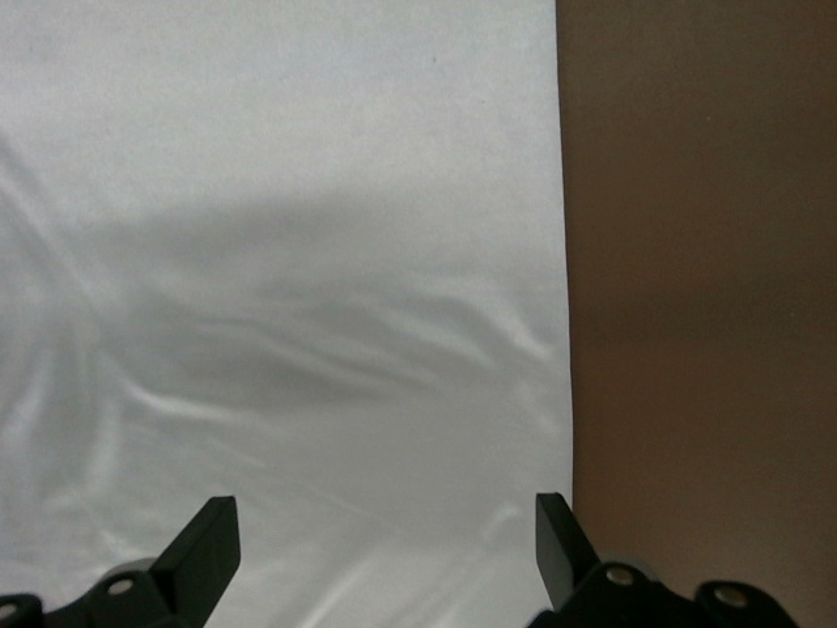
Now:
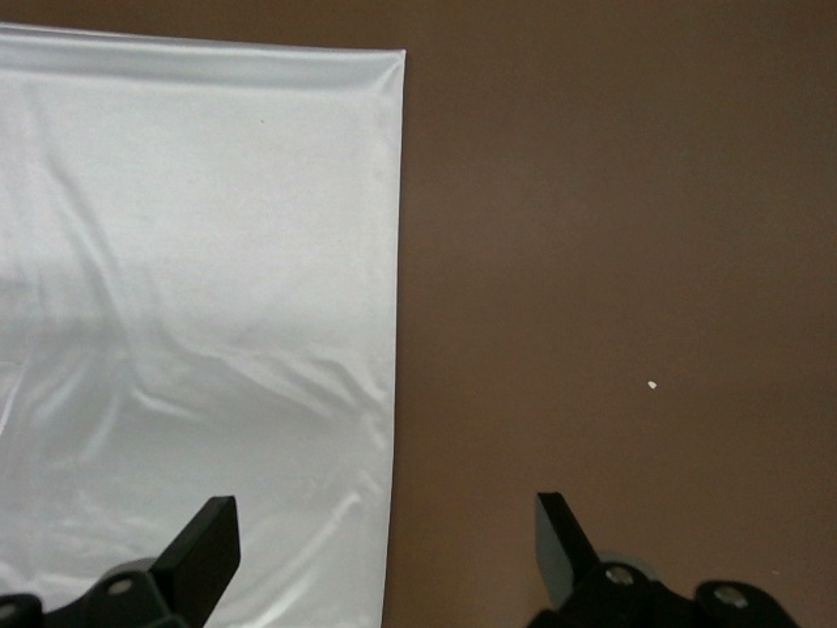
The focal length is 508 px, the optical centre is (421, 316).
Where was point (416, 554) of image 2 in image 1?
hidden
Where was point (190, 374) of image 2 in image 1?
[212, 354]
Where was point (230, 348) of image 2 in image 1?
[268, 302]
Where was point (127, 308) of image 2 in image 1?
[79, 257]
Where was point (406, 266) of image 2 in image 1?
[576, 92]
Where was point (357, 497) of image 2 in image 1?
[516, 510]
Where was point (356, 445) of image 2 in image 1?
[507, 434]
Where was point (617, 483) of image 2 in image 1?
out of view
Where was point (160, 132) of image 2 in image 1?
out of view
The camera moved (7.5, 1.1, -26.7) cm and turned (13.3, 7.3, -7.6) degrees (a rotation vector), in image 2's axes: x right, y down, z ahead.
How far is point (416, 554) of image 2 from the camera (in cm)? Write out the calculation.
Same point in image 1: hidden, so can't triangulate
Depth by eye ≈ 60.5 cm
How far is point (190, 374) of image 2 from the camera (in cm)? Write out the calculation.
Same point in image 1: (212, 354)
Lens distortion: small
Without the rotation = (212, 354) rotated by (-13.3, -7.3, 7.6) degrees = (109, 447)
Disparity in x = 109 - 190 = -81 px
Pixels from centre = 109 - 421 = -312 px
Depth = (focal length * move right - pixels from centre * move ahead) / disparity = (508 * 7.5 - (-312) * (-26.7)) / (-81) = (3810 - 8330.4) / (-81) = -4520.4 / (-81) = 55.8 cm
